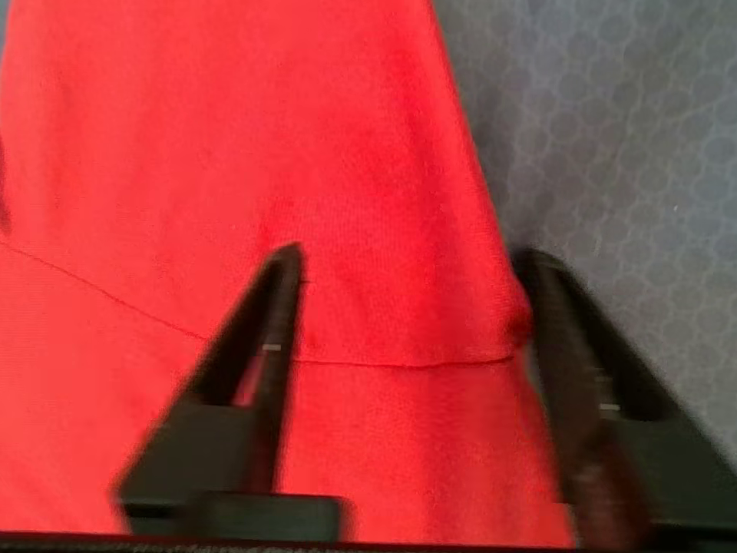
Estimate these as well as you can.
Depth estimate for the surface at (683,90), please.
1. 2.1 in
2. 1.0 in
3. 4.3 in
3.
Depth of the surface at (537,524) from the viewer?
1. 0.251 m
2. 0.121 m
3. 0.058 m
2.
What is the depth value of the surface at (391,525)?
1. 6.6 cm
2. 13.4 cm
2.
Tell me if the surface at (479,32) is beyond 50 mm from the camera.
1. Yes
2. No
1.
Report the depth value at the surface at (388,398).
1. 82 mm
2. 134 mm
2.
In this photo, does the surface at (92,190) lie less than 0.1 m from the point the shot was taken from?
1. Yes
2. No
2.
